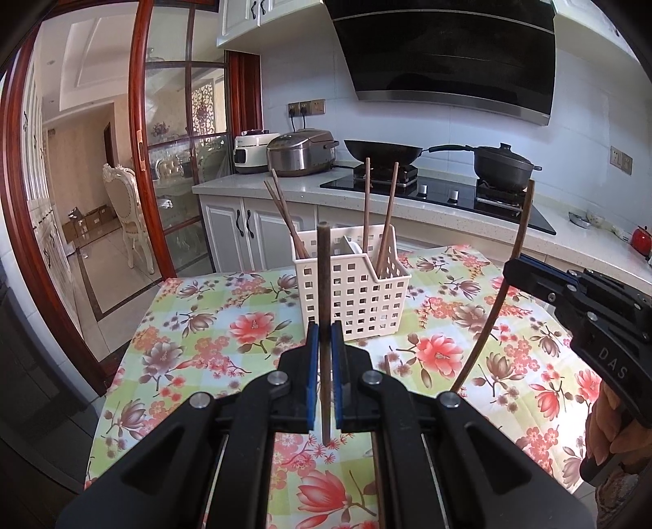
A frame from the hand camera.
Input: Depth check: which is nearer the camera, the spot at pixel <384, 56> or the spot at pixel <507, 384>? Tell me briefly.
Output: Looks like the spot at pixel <507, 384>.
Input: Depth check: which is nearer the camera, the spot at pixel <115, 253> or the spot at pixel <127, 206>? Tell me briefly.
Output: Looks like the spot at pixel <127, 206>.
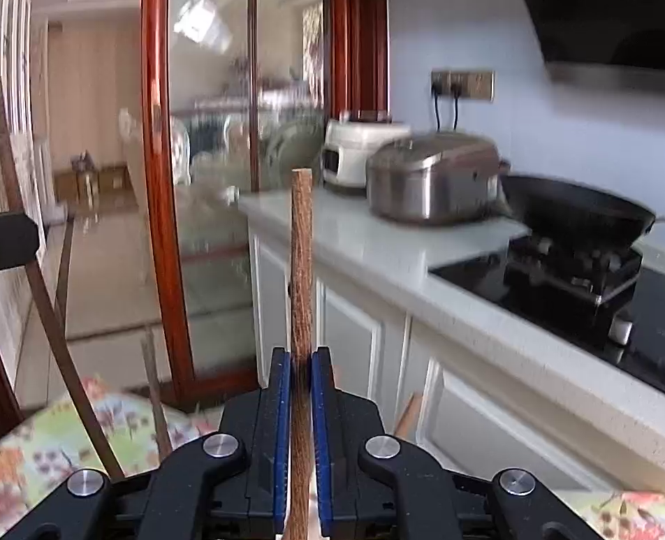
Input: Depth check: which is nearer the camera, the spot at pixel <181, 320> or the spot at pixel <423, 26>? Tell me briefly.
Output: Looks like the spot at pixel <423, 26>.
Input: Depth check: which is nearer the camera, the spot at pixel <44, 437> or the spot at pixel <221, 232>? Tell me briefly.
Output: Looks like the spot at pixel <44, 437>.
